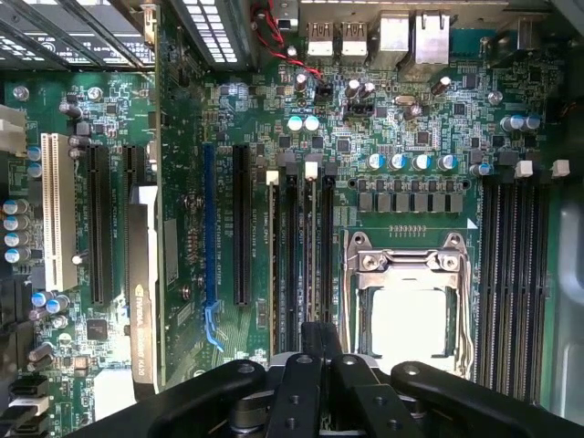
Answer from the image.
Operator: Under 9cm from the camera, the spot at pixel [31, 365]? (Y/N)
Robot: N
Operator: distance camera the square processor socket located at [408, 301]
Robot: 20cm.
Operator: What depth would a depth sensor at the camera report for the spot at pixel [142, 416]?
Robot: 8cm, roughly.
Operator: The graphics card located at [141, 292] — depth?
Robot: Depth: 14cm.
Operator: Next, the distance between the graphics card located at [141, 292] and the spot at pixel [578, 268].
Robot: Roughly 23cm.
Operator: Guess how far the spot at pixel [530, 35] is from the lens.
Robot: I'd say 18cm.
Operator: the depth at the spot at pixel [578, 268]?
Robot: Approximately 20cm.
